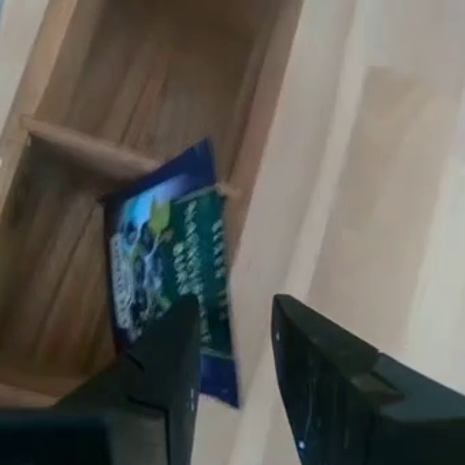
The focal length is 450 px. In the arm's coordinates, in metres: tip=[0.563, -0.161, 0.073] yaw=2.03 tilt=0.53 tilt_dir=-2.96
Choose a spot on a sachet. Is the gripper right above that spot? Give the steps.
Sachet: pixel (174, 279)
Going straight down, the gripper lands at: (227, 320)
Offset right in the image: about -0.012 m
Offset up in the image: about 0.010 m
Image right, in the arm's axes = (cos(yaw), sin(yaw)) = (cos(2.03), sin(2.03)) = (-0.443, 0.896)
Image up, in the arm's axes = (-sin(yaw), cos(yaw)) = (-0.896, -0.443)
Move = offset right * image right + offset up * image up = -0.012 * (-0.443, 0.896) + 0.010 * (-0.896, -0.443) = (-0.004, -0.015) m
Goal = tip + move = (0.563, -0.161) + (-0.004, -0.015) = (0.559, -0.176) m
Distance to move = sqrt((-0.004)^2 + (-0.015)^2) = 0.016 m
Lined up (within 0.02 m)? 0.016 < 0.02, so yes
